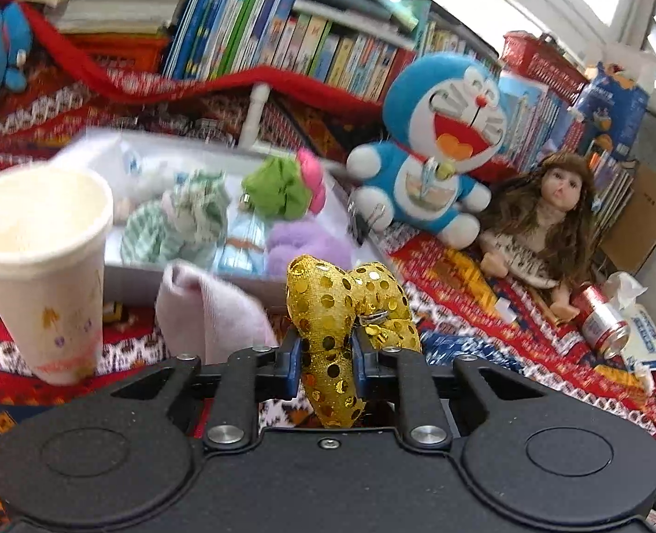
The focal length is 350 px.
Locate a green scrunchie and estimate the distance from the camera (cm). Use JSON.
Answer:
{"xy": [278, 188], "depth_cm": 31.0}

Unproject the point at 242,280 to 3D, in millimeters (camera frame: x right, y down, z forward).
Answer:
(-54, 9, 213)

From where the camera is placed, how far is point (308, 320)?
13.2 centimetres

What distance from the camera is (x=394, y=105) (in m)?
0.366

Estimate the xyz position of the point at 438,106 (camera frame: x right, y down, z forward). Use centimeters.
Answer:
(12.3, -17.6, 34.0)

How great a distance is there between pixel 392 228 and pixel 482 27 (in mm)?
594

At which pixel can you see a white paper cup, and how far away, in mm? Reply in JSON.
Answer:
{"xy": [43, 260], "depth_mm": 91}

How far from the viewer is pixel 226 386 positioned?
81 millimetres

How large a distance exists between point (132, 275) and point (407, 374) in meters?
0.168

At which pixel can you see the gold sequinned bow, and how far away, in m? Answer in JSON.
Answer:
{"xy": [348, 315], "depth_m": 0.136}

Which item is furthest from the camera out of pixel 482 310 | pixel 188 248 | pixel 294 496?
pixel 482 310

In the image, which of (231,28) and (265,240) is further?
(231,28)

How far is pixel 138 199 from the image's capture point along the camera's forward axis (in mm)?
234

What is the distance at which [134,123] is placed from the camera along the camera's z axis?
0.359 metres

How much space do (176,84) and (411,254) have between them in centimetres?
36.7

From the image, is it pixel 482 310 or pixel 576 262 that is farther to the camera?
pixel 576 262

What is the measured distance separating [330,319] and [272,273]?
124 millimetres

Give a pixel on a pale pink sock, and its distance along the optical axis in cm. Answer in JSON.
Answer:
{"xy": [211, 315], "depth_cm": 16.1}

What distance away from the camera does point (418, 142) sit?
0.374 metres

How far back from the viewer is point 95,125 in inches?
14.10

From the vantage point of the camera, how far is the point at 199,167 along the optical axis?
25.8 cm

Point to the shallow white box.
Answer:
[247, 284]
